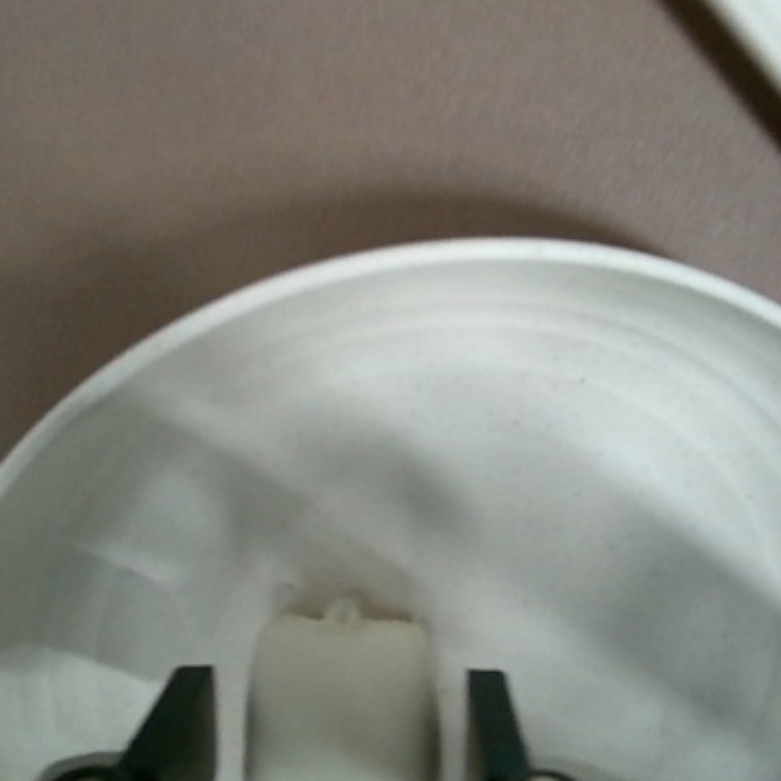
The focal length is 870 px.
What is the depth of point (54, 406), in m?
0.151
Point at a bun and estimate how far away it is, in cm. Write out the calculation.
Location: (339, 768)
Opposite edges: (245, 767), (439, 767)
Apparent size = 439 - 245 = 194 px
Physical size ~ 3.4 cm
Depth = focal length * physical size / apparent size = 870 * 3.4 / 194 = 15.2 cm
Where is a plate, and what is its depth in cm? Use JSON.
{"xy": [565, 459], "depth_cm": 16.2}
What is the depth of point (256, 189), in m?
0.143
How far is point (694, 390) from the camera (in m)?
0.157
